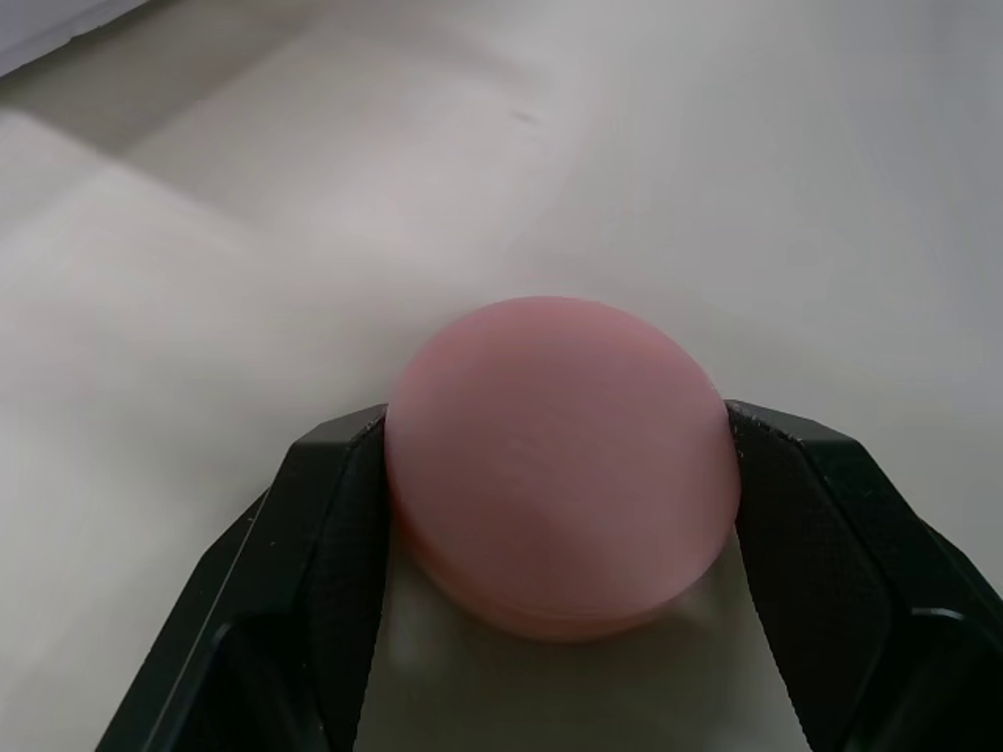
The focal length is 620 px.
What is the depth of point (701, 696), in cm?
8.6
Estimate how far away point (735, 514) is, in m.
0.085
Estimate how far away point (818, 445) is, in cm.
7.1
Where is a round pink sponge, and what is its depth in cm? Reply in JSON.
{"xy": [561, 466], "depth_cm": 8.0}
